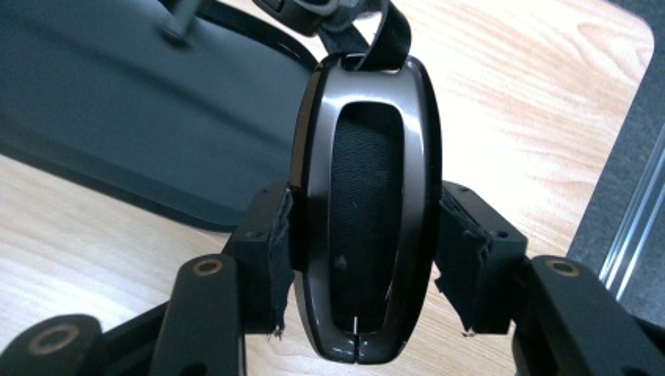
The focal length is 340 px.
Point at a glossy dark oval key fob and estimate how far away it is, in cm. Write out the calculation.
Pixel: (366, 168)
Endpoints: (294, 209), (435, 209)
Apparent span = 435 − 294 = 141 px
True span ≈ 3.8 cm
Distance from the camera = focal length × true span / apparent span = 340 × 3.8 / 141 = 9.2 cm
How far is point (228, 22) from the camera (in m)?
0.257
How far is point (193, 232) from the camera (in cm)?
26.4
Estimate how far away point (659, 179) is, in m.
0.952
